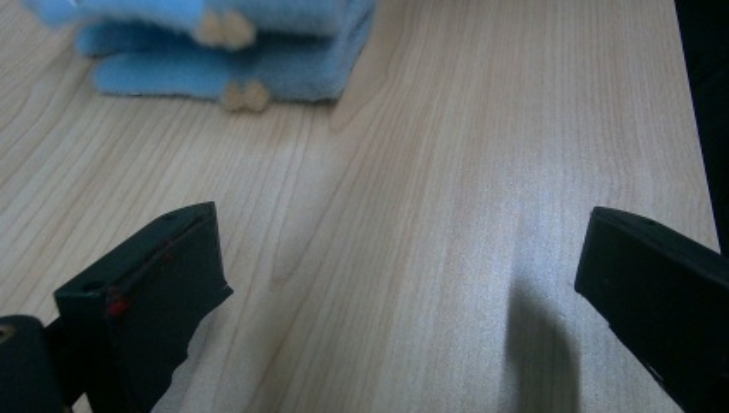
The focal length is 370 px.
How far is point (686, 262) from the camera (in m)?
0.064
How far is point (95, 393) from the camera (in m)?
0.057
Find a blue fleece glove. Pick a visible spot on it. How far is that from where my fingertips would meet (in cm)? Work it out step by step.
Where the fingertips would meet: at (396, 231), depth ≈ 11.4 cm
Blue fleece glove: at (294, 67), depth ≈ 13.5 cm
Forward = object depth − fingertip depth = 13.5 − 11.4 = 2.1 cm
Right of the fingertips ≈ -3.5 cm
Down from the fingertips ≈ -5.8 cm
Total distance = √(forward² + right² + down²) = √(2.1² + (-3.5)² + (-5.8)²) = 7.1 cm
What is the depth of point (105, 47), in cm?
15.7
